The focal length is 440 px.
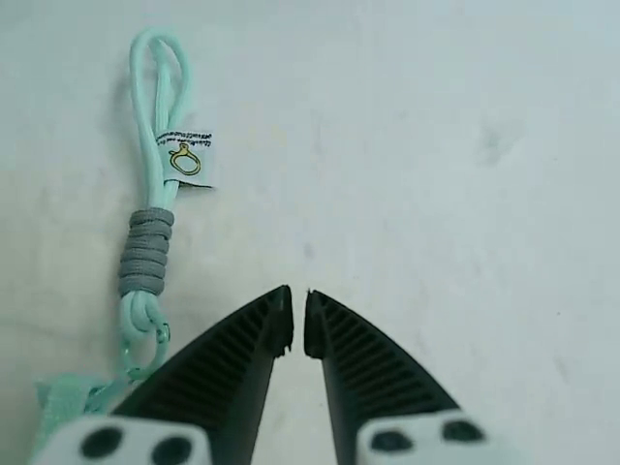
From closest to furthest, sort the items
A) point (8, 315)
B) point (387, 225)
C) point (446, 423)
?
point (446, 423) → point (8, 315) → point (387, 225)

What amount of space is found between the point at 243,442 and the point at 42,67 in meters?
0.231

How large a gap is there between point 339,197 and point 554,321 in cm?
12.7

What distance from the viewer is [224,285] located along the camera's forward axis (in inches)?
7.91

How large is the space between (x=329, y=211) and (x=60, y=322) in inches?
5.14

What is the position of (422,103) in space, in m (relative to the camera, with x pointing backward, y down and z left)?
(-0.274, -0.081, -0.064)

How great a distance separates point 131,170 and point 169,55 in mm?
80

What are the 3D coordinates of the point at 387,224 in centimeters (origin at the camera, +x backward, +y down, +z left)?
(-23.1, -0.5, -3.5)

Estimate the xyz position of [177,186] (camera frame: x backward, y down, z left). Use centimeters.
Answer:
(-21.6, -2.3, 7.0)

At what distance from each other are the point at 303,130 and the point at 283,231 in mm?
65

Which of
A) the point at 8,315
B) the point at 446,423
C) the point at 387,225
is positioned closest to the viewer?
the point at 446,423

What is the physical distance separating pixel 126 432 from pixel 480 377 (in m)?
0.171

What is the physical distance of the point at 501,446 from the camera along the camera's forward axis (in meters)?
0.075

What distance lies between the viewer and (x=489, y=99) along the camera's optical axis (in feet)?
0.943

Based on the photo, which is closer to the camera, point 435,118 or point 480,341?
point 480,341

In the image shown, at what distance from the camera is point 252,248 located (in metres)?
0.211

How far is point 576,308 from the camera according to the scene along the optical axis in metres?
0.230

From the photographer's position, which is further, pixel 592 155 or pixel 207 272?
pixel 592 155

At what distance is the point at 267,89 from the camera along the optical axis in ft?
0.839

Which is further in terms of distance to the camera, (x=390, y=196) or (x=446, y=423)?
(x=390, y=196)

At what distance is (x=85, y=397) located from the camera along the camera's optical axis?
14.9 centimetres

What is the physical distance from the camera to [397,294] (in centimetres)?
21.4

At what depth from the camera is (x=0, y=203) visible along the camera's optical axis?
0.195 m
